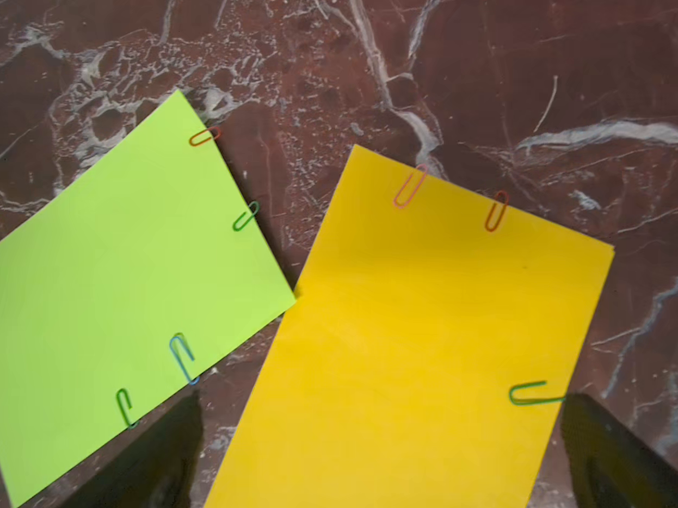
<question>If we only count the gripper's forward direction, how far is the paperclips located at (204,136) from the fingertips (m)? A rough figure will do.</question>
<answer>Approximately 0.17 meters.</answer>
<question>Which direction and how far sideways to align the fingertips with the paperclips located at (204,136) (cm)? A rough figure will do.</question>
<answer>Roughly 12 centimeters left.</answer>
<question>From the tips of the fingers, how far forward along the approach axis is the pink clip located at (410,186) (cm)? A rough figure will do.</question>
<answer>Looks like 13 centimeters.</answer>
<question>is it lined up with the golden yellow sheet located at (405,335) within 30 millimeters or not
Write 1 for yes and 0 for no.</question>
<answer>0</answer>
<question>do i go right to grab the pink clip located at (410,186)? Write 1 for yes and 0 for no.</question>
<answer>1</answer>
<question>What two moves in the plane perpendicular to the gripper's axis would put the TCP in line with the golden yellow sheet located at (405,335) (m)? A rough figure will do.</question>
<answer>Move the gripper 0.01 meters right and 0.06 meters down.</answer>
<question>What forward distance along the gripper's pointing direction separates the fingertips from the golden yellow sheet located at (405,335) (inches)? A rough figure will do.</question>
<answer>Around 3 inches forward.</answer>
